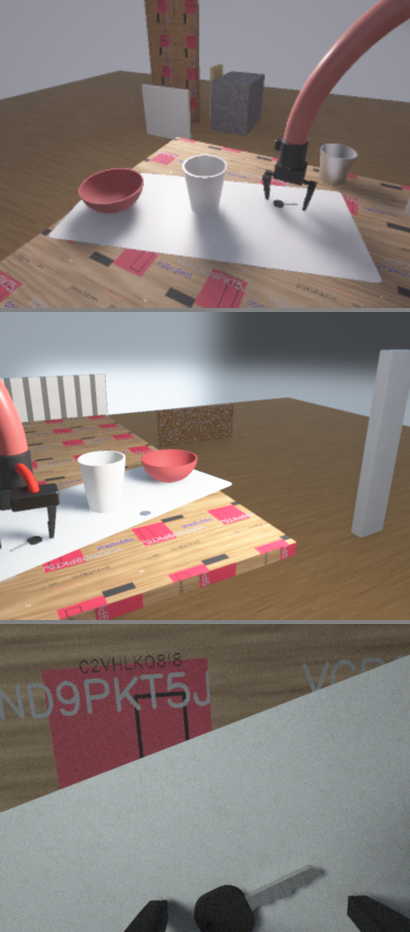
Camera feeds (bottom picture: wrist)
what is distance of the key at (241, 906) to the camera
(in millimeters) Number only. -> 98
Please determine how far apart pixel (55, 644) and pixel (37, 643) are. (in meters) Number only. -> 0.006
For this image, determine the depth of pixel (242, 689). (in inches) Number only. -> 3.6
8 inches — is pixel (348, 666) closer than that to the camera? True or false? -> True.
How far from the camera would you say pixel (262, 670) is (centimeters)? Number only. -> 9.1
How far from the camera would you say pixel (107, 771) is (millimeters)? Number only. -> 94
